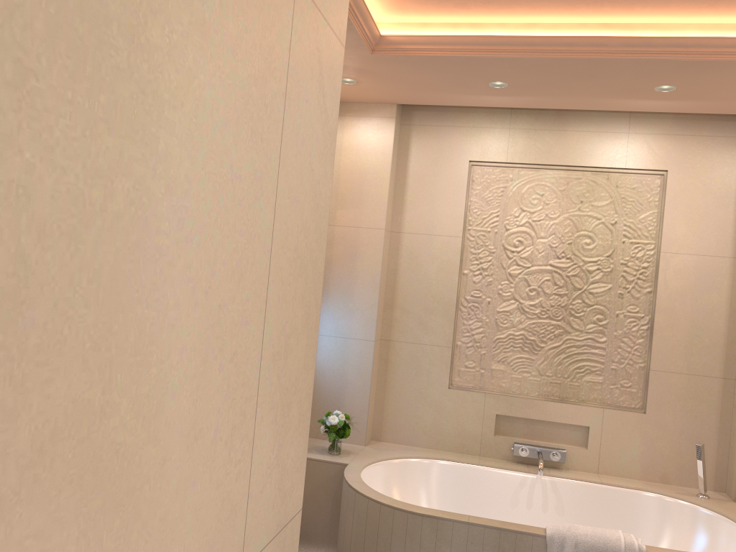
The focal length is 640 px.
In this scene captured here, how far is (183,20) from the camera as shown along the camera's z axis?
1.53 feet

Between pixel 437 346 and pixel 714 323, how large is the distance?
4.86ft

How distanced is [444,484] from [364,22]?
238 centimetres

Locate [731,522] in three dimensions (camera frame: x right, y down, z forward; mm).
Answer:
(1680, 1142, 2948)

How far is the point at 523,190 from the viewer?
143 inches

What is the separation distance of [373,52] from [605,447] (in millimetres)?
2405

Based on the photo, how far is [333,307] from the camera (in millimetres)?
3687

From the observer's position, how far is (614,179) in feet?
11.6

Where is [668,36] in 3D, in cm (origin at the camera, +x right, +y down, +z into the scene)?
(123, -99, 262)

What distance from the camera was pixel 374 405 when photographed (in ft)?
12.4

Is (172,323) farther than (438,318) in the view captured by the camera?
No

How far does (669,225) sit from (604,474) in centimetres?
140

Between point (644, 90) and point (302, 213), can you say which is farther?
point (644, 90)

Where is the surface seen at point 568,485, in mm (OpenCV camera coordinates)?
(1062, 1107, 3368)

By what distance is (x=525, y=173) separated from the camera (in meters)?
3.64

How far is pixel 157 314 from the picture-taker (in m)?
0.47

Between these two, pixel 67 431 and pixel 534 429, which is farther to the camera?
pixel 534 429

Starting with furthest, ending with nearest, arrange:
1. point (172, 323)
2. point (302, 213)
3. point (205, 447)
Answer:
point (302, 213) → point (205, 447) → point (172, 323)

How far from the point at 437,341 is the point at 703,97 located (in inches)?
72.5

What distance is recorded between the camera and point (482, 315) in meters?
3.68

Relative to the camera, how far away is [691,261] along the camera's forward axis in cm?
342

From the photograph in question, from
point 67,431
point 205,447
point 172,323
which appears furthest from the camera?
point 205,447

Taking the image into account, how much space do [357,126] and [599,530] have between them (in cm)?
241
